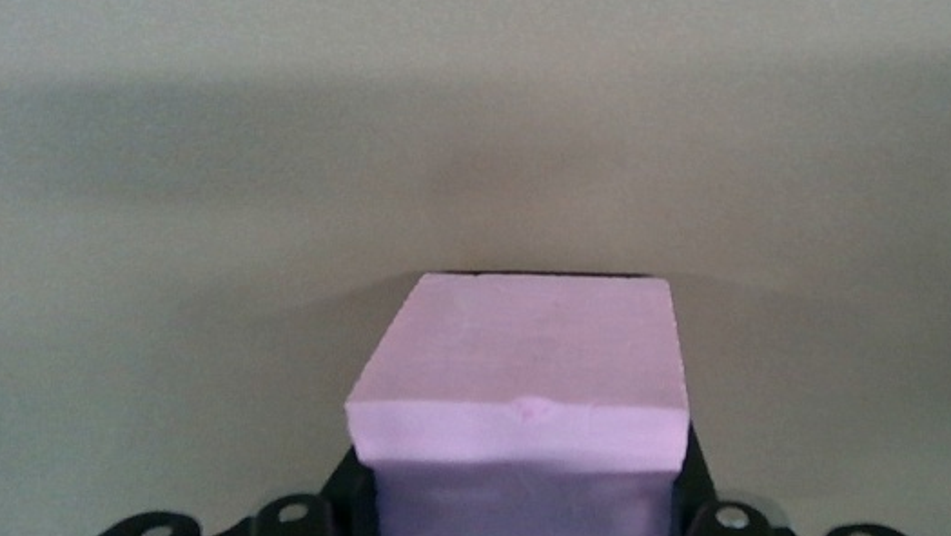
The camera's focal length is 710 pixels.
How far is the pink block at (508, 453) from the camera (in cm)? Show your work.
True size: about 5.7 cm
Opposite edges: (358, 452), (682, 455)
Size in the image = sqrt((682 - 358)^2 + (455 - 452)^2) = 324 px
Distance from the camera = focal length * true size / size in the image = 710 * 5.7 / 324 = 12.5 cm
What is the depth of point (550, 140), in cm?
17.0
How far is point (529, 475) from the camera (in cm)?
12.1
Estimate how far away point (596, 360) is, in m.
0.132
